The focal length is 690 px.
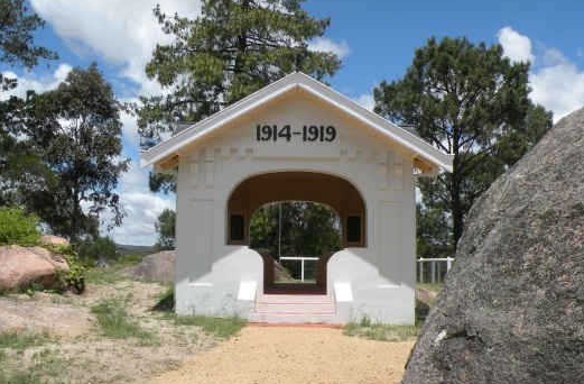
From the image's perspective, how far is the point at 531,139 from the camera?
30.2 metres

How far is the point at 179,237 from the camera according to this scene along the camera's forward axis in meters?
14.0

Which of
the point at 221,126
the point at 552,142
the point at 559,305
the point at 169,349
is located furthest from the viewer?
the point at 221,126

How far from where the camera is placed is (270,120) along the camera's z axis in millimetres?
14150

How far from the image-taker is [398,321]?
541 inches

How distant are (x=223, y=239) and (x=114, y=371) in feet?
19.3

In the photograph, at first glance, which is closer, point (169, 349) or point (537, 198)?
point (537, 198)

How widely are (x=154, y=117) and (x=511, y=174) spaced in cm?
2473

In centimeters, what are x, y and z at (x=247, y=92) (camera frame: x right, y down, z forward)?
(-169, -375, 2613)

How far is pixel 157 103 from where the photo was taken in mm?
28183

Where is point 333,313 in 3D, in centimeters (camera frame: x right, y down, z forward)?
(81, 238, 1356)

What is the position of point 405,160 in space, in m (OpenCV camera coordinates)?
(2.31, -0.65, 14.07)

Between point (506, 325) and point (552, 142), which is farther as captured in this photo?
point (552, 142)

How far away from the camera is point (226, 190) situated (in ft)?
46.2

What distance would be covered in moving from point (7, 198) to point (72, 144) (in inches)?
153

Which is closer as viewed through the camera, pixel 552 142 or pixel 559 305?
pixel 559 305

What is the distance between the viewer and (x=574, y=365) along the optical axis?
3.15 m

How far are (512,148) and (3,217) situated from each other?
21432 millimetres

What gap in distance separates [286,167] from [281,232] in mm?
19410

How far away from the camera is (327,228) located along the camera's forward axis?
32.8 meters

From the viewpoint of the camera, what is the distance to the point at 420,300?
16.6 m

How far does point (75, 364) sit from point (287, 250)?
24789 millimetres

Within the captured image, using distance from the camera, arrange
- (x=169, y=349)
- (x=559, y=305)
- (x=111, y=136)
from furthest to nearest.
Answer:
(x=111, y=136) > (x=169, y=349) > (x=559, y=305)
